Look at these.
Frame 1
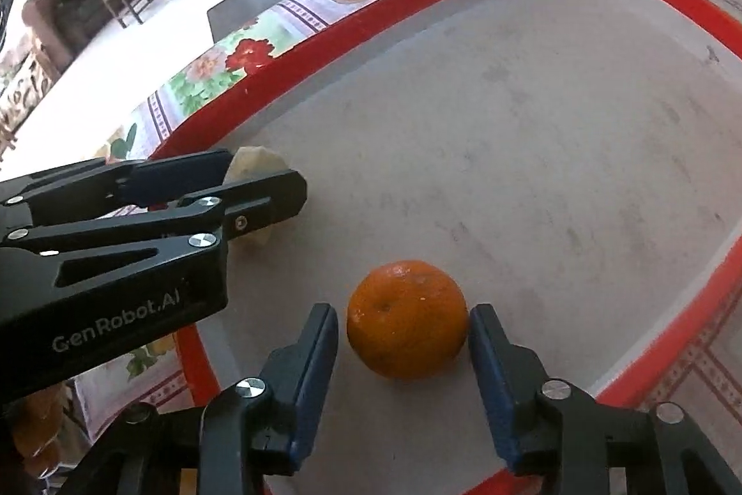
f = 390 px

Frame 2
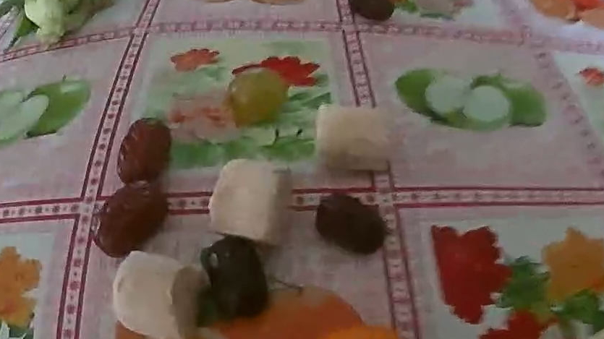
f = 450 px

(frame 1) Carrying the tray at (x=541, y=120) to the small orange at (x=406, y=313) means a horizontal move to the left in the frame.
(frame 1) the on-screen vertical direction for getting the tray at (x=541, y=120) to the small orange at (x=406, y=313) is down
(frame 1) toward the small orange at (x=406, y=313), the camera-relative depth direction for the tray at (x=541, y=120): closer
